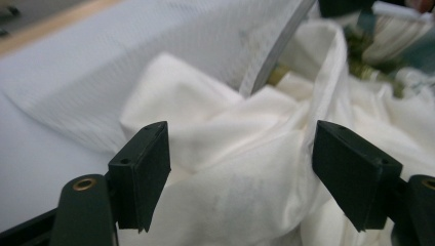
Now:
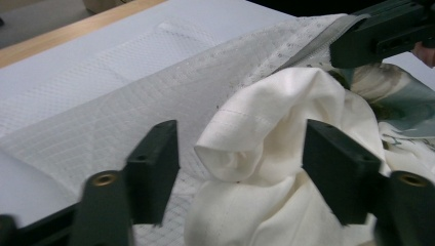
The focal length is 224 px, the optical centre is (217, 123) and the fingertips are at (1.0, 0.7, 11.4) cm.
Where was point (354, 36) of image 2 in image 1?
out of view
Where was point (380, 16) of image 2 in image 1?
out of view
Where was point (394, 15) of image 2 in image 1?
out of view
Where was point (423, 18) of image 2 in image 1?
out of view
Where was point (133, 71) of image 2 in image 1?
[140, 41]
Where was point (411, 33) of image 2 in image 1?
out of view
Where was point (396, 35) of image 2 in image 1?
out of view
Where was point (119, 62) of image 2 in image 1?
[126, 35]
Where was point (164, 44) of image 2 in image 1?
[169, 17]
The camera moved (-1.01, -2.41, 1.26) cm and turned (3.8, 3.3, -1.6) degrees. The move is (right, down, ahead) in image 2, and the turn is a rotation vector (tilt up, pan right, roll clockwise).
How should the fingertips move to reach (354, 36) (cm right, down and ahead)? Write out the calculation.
Match in image 1: out of view, so can't triangulate
Estimated depth ≈ 13.6 cm
Right of the camera = (x - centre x) · depth / focal length = (354 - 217) · 13.6 / 224 = 8.3 cm
Down from the camera = (y - centre y) · depth / focal length = (36 - 123) · 13.6 / 224 = -5.3 cm
Offset = (right, down, depth) - fingertips = (8.3, -5.3, 13.6) - (1.0, 0.7, 11.4) = (7.3, -6.0, 2.2) cm
Would the fingertips close on that exact spot? no
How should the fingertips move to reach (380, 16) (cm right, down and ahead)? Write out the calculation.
Match in image 1: out of view, so can't triangulate
Estimated depth ≈ 13.8 cm
Right of the camera ≈ 10.2 cm
Down from the camera ≈ -6.7 cm
Offset = (right, down, depth) - fingertips = (10.2, -6.7, 13.8) - (1.0, 0.7, 11.4) = (9.2, -7.4, 2.4) cm
Would the fingertips close on that exact spot? no
